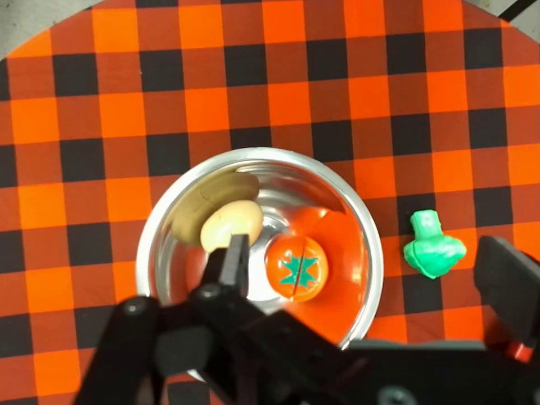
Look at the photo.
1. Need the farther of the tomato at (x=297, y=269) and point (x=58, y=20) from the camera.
point (x=58, y=20)
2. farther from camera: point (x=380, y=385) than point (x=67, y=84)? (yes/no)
no
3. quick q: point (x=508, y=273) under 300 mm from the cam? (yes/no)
yes
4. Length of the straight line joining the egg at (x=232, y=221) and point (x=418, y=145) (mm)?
approximately 208 mm
